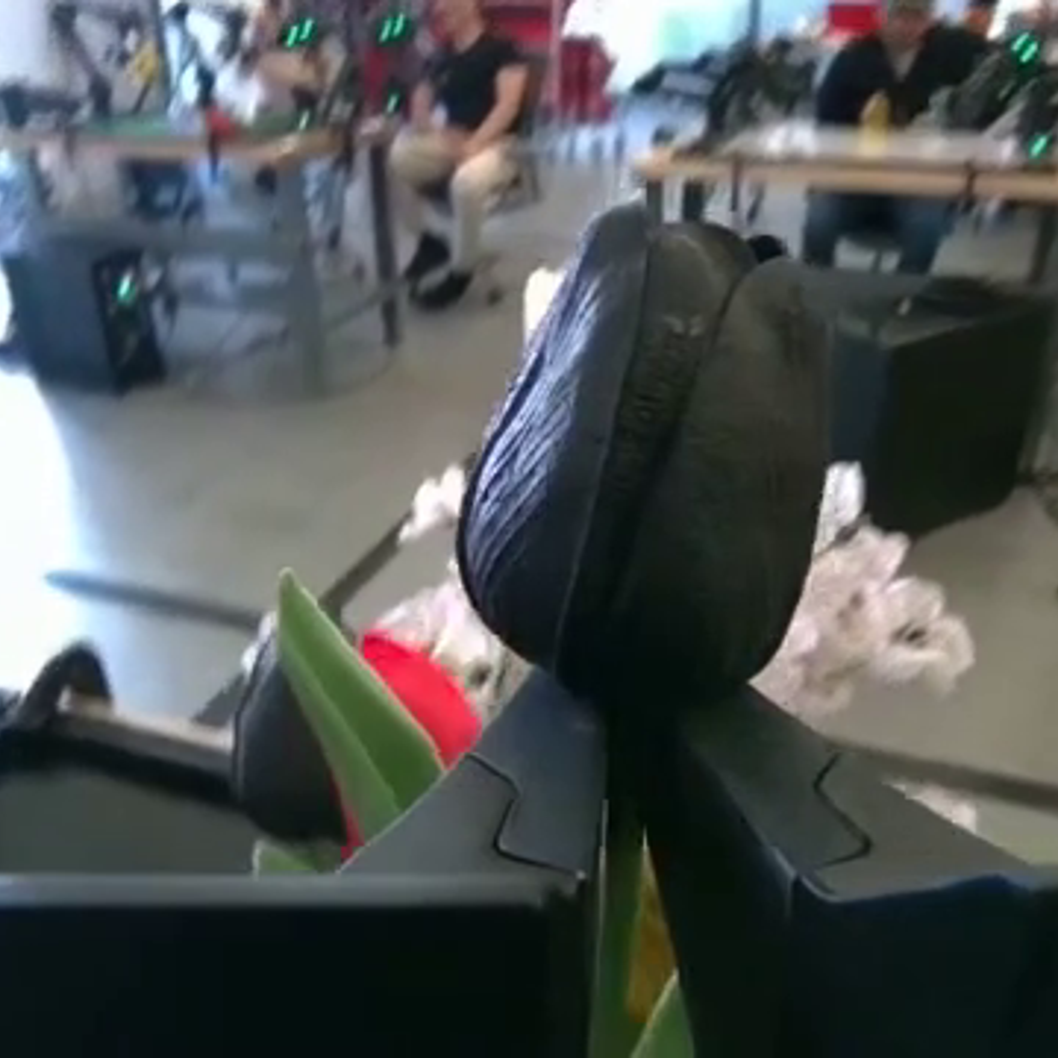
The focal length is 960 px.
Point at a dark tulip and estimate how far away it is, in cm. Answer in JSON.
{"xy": [633, 545], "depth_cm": 8.6}
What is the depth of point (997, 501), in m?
2.681
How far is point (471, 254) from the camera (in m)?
4.140
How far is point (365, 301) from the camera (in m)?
3.671
